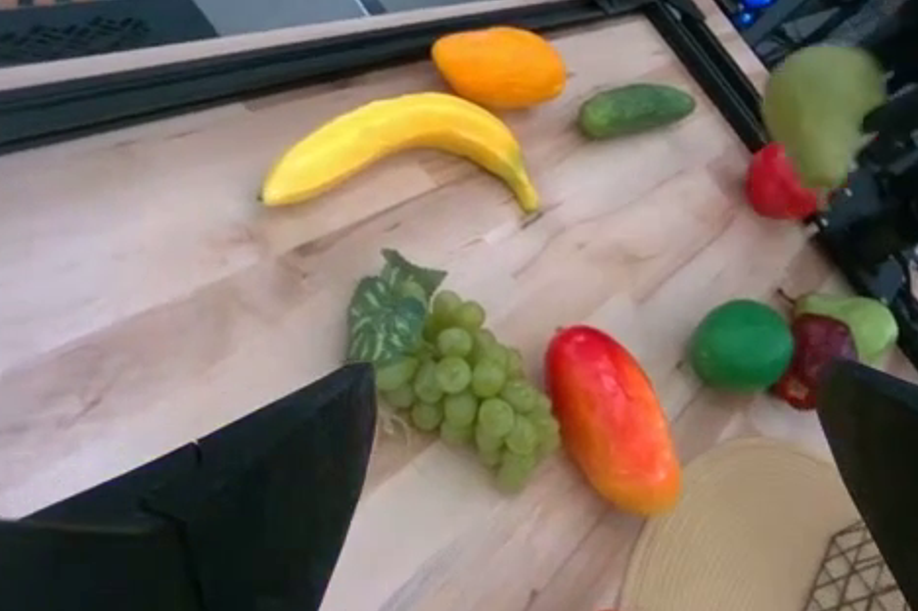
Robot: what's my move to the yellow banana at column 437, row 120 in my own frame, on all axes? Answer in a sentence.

Move the gripper 8 cm left, 1 cm up and 33 cm forward.

